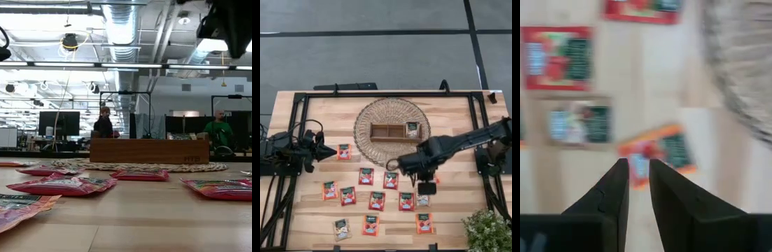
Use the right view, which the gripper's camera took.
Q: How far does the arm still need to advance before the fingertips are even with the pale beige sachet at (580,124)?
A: approx. 6.0 inches
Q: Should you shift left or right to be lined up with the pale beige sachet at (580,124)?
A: left
